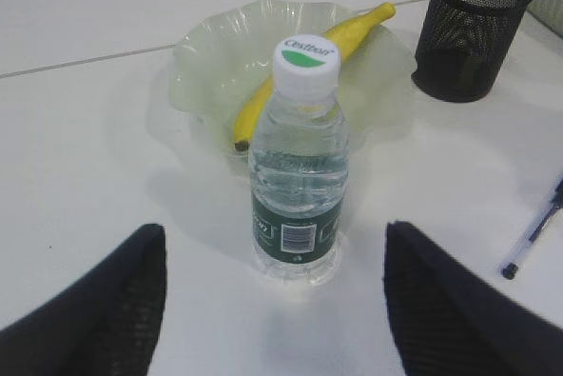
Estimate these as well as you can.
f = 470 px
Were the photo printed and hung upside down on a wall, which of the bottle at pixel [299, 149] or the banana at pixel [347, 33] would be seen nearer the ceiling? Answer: the bottle
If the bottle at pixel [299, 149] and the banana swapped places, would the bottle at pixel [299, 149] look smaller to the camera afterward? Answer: yes
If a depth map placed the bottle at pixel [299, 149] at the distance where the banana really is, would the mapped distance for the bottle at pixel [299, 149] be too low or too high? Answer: too high
